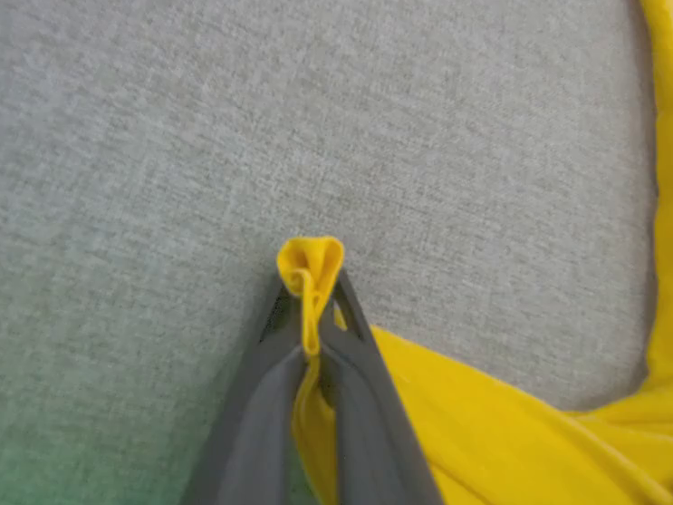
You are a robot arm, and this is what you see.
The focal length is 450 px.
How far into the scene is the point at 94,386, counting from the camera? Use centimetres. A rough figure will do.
The point at 94,386 appears at a camera distance of 8 centimeters.
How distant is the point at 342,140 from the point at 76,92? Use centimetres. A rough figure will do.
The 3D distance between the point at 76,92 and the point at 342,140 comes to 6 centimeters.
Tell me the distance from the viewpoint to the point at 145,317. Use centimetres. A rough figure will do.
Measured from the camera, the point at 145,317 is 9 centimeters away.
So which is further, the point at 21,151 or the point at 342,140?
Between the point at 21,151 and the point at 342,140, the greater distance from the camera belongs to the point at 342,140.
